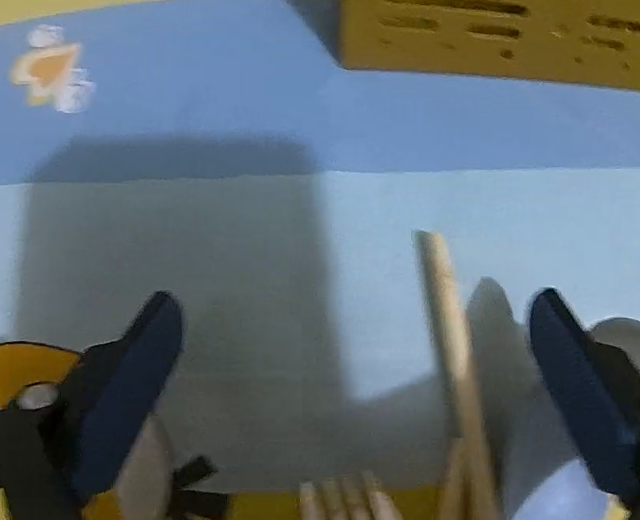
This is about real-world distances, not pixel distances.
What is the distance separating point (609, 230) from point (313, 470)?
116 millimetres

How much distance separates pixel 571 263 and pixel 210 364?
0.358 ft

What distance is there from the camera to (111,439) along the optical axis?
0.263 feet

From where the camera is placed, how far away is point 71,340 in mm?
130

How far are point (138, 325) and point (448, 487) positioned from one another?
0.084 meters

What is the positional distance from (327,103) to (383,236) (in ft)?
0.174

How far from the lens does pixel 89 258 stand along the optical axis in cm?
14.1

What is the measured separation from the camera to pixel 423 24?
150 millimetres

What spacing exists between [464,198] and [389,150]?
2.9 cm

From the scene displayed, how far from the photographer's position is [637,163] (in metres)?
0.151

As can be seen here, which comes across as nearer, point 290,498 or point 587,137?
point 290,498

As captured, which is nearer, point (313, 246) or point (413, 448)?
point (413, 448)

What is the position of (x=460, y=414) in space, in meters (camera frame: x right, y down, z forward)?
(0.034, 0.040, 0.117)

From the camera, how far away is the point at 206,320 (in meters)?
0.134

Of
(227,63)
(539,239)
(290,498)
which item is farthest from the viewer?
(227,63)

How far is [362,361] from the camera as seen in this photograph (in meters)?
0.129

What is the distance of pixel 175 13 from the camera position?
18.4cm

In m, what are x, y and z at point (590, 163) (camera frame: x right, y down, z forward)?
(0.095, -0.031, 0.152)

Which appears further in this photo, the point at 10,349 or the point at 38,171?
the point at 38,171

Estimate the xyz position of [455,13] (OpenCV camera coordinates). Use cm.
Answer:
(4.4, -8.0, 14.3)

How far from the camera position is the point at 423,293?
0.136 m

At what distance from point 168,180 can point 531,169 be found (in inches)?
4.68

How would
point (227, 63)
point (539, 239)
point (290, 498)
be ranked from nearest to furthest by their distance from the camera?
point (290, 498) < point (539, 239) < point (227, 63)
